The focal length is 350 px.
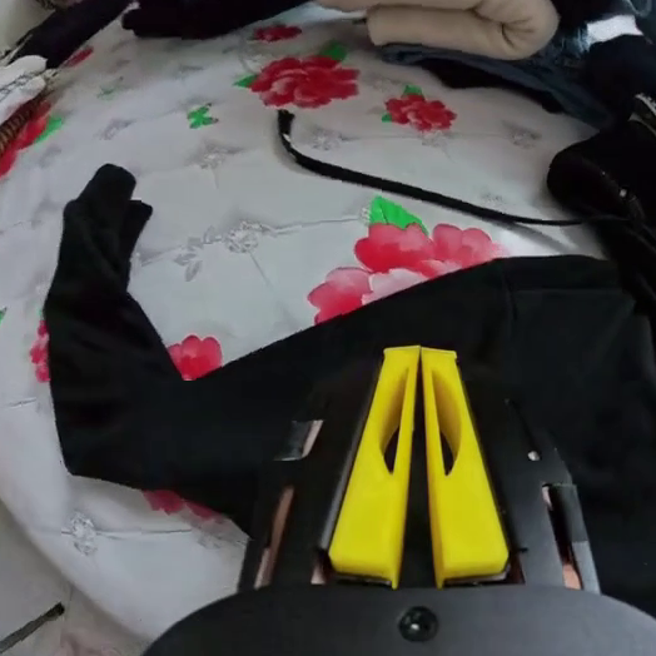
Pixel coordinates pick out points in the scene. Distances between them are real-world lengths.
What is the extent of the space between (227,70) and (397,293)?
525 millimetres

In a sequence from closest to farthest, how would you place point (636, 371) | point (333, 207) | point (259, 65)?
point (636, 371)
point (333, 207)
point (259, 65)

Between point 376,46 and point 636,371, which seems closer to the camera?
point 636,371

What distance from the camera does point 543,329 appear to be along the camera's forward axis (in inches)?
10.74

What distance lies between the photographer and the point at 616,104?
1.179 ft

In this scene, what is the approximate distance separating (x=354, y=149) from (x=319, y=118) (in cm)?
8.5

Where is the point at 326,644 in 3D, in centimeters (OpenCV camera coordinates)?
(-0.4, 4.9, 4.3)

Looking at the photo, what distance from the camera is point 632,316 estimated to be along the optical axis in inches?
11.20

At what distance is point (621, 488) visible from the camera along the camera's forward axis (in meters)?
0.206

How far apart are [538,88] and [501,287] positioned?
422mm

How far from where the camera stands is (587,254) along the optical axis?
33.6 centimetres

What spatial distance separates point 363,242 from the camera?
357 millimetres

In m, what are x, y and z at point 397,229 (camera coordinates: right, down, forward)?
(0.070, -0.105, 0.361)

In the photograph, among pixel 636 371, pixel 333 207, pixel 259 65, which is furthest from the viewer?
pixel 259 65

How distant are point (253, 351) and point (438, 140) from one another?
1.153 feet

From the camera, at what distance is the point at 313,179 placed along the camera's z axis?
397mm

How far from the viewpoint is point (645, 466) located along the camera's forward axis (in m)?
0.207

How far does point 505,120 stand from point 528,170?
0.113 meters

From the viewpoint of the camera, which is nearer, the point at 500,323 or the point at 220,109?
the point at 500,323

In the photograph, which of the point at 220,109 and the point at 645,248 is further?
the point at 220,109

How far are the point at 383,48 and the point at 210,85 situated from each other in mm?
285

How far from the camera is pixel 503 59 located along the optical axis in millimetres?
411

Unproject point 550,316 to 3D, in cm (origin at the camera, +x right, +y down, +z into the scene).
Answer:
(20.5, -1.4, 28.3)
